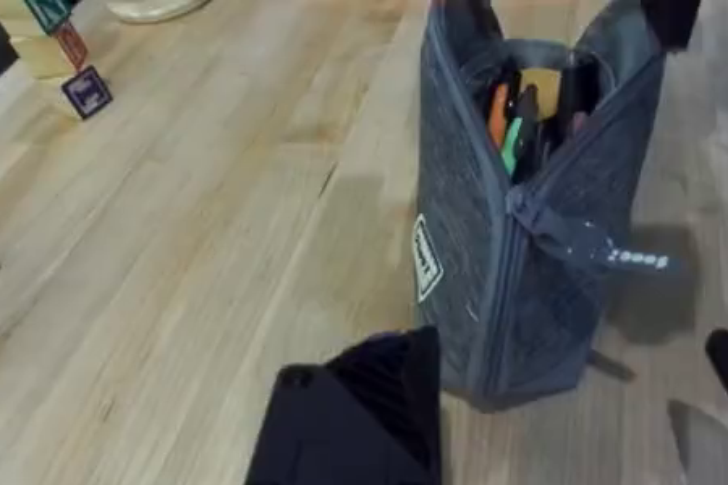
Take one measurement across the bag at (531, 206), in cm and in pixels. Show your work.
Real span: about 9.4 cm
Endpoints: (418, 206), (631, 206)
Apparent span = 631 - 418 = 213 px
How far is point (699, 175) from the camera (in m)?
0.338
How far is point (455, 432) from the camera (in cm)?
25.8
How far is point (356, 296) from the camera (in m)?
0.309
